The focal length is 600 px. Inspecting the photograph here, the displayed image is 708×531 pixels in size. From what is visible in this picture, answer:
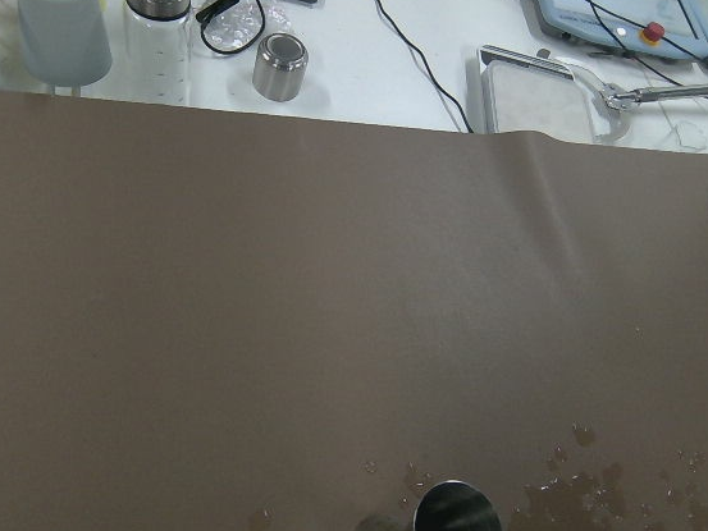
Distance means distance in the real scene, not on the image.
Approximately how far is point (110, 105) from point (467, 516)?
41.2cm

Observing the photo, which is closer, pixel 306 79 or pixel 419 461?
pixel 419 461

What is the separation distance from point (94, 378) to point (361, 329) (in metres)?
0.192

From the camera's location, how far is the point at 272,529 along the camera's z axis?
0.369m

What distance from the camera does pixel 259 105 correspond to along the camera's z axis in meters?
0.674

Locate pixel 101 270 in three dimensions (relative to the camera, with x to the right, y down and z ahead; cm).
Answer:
(-18.0, 0.4, 42.0)

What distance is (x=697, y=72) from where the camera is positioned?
0.960m

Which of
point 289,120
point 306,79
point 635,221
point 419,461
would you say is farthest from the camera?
point 306,79

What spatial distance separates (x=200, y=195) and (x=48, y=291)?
134mm

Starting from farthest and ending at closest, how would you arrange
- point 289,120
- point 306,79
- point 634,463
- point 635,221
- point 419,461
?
1. point 306,79
2. point 635,221
3. point 289,120
4. point 634,463
5. point 419,461

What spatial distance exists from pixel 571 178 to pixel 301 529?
426 millimetres

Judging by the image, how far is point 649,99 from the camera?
86.3 cm

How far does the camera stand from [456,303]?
1.616 feet

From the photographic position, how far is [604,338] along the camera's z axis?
0.520m

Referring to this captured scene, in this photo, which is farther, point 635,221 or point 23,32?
point 635,221

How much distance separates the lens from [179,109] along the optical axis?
508mm

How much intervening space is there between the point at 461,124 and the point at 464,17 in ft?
0.720

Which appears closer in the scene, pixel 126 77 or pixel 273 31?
pixel 126 77

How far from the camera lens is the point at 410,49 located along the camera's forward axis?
0.802 metres

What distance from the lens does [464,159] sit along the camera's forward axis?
577mm

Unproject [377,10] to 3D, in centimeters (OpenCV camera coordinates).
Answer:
(3.1, -35.0, 82.2)

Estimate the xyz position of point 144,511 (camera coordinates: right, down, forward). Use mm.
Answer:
(-126, 148, 354)

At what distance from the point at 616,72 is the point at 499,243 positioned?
1.702ft
